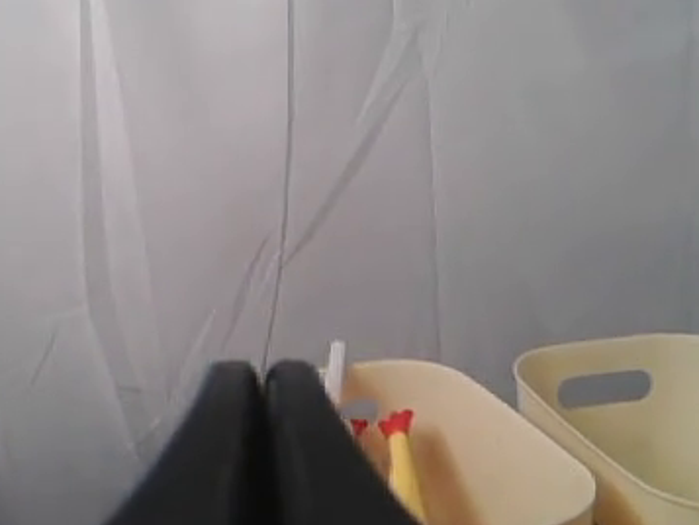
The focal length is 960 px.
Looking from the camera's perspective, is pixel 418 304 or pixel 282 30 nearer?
pixel 282 30

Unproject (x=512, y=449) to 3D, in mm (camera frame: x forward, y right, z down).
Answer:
(647, 102, 118)

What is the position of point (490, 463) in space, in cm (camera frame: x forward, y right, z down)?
(67.4, 9.2, 13.2)

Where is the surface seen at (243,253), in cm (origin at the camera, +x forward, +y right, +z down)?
(82.4, -9.0, -0.7)

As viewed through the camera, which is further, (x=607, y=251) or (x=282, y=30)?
(x=607, y=251)

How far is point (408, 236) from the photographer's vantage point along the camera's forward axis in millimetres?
855

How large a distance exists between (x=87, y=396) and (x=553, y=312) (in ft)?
1.39

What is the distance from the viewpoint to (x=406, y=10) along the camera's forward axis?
31.22 inches

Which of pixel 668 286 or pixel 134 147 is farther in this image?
pixel 668 286

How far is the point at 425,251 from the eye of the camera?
2.835 feet

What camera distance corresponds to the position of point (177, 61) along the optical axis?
76.0 centimetres

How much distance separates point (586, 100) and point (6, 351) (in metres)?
0.54

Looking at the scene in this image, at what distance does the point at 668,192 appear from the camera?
2.963 ft

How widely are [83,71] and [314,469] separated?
2.324 ft

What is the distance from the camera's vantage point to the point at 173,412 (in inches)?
33.67

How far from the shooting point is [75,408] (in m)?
0.84

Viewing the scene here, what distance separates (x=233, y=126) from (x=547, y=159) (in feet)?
0.92

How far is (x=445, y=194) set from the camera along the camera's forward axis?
2.795 feet

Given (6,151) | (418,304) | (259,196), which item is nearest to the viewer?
(6,151)

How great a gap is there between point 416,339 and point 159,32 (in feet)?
1.17

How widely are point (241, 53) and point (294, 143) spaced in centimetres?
8.8

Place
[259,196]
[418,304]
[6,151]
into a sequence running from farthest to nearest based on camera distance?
[418,304] > [259,196] > [6,151]

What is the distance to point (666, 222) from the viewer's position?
912 millimetres
